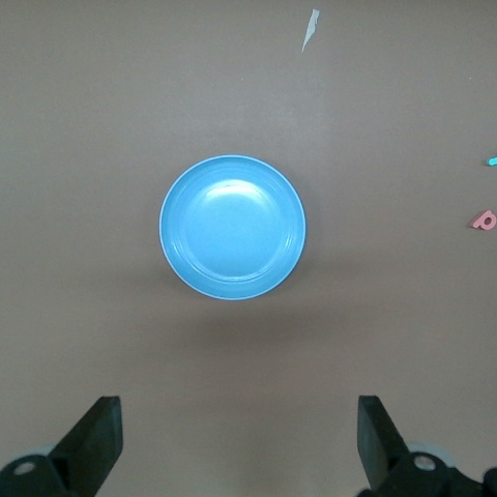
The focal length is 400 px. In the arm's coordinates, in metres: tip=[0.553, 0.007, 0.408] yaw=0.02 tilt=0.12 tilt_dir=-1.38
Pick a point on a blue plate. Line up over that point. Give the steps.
Blue plate: at (232, 217)
Going straight down, the gripper lands at: (252, 239)
Gap right in the picture ≈ -0.027 m
Gap up in the picture ≈ 0.030 m
Picture right, in the arm's axes = (cos(yaw), sin(yaw)) = (cos(0.02), sin(0.02)) = (1.000, 0.020)
Picture up, in the arm's axes = (-sin(yaw), cos(yaw)) = (-0.020, 1.000)
Move = gap right × picture right + gap up × picture up = -0.027 × (1.000, 0.020) + 0.030 × (-0.020, 1.000) = (-0.028, 0.029) m
Goal = tip + move = (0.553, 0.007) + (-0.028, 0.029) = (0.525, 0.036) m
Length of the move = √((-0.028)² + 0.029²) = 0.040 m
Already lined up (within 0.02 m)? 0.040 ≥ 0.02, so no
